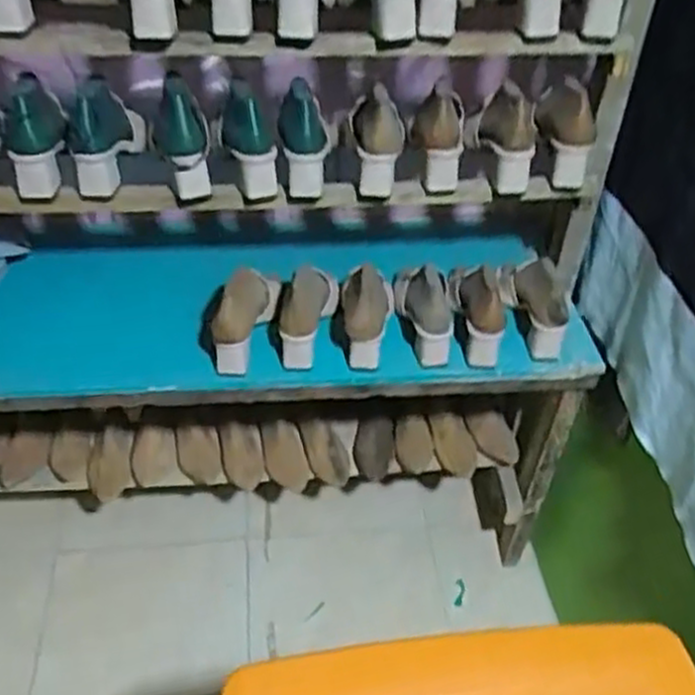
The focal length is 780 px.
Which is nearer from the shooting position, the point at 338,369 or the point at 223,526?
the point at 338,369

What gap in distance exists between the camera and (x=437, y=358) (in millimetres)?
1219

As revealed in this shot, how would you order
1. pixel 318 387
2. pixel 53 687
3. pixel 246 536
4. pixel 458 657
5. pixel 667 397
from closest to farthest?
pixel 458 657
pixel 667 397
pixel 318 387
pixel 53 687
pixel 246 536

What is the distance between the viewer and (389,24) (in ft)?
3.213

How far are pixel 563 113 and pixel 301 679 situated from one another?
0.863m

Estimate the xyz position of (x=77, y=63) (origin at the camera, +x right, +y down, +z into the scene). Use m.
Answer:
(-0.384, -0.402, 1.146)

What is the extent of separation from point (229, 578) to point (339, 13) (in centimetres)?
115.6

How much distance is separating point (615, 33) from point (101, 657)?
4.755 ft

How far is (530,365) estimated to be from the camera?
124.6 centimetres

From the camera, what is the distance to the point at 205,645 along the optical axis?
1570 mm

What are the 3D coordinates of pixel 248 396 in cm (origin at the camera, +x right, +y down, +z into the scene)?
(-15.4, 7.8, 121.5)

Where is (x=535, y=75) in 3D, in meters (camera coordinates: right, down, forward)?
(0.311, -0.447, 1.311)

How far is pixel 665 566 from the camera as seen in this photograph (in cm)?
136.9

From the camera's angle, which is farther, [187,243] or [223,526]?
[223,526]

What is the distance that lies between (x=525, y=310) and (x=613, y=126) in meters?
0.311

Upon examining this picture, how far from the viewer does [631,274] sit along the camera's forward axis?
4.182ft

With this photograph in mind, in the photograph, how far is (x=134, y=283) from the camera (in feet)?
4.618

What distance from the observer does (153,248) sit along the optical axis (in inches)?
58.39

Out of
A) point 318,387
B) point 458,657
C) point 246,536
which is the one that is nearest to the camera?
point 458,657

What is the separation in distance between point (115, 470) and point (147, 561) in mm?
262

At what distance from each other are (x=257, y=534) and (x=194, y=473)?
0.947 feet

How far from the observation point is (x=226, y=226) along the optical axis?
1530 mm
